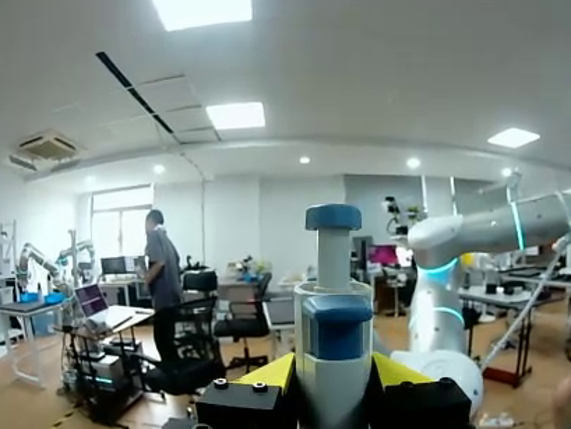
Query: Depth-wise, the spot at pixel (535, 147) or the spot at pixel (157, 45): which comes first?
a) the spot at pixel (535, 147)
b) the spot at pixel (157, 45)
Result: b
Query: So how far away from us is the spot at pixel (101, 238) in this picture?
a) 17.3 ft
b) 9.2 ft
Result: a
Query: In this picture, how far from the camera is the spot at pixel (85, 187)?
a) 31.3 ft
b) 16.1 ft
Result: b
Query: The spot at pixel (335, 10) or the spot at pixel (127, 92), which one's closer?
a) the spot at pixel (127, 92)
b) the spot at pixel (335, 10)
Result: b
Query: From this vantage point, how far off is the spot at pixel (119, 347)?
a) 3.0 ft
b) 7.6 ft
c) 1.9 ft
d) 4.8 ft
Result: b
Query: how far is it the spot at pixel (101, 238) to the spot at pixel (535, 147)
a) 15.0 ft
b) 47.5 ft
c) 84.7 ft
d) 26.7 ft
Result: d
